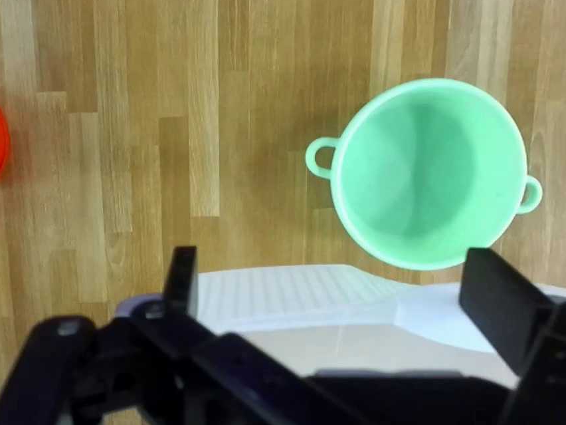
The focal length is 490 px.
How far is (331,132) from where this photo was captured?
0.450 meters

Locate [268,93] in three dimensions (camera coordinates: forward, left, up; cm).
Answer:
(43.8, 1.3, 10.7)

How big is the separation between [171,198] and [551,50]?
0.369m

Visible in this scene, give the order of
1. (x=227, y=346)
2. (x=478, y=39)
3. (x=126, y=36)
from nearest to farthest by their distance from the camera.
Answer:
(x=227, y=346) → (x=126, y=36) → (x=478, y=39)

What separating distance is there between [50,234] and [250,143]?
0.206 meters

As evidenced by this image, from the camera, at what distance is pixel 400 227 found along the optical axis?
1.531 ft

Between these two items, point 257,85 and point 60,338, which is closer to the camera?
point 60,338

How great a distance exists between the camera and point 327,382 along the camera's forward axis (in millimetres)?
96

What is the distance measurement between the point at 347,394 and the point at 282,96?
37.4 centimetres

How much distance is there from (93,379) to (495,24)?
46.0 cm

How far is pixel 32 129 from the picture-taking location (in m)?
0.422

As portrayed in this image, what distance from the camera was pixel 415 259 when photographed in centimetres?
42.0

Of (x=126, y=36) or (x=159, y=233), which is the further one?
(x=159, y=233)

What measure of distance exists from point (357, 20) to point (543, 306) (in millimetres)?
360

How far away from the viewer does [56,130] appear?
425 mm

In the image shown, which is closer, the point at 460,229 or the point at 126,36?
the point at 126,36

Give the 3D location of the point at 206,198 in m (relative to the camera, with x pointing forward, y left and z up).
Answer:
(0.450, 0.071, 0.013)

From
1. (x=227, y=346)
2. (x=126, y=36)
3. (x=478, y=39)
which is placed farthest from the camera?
(x=478, y=39)

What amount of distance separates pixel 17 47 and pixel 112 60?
8.3cm

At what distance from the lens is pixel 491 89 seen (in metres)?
0.458

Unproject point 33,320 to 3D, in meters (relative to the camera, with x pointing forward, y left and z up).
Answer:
(0.455, 0.241, -0.104)

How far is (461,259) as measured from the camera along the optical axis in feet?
1.365

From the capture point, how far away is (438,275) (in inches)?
19.11
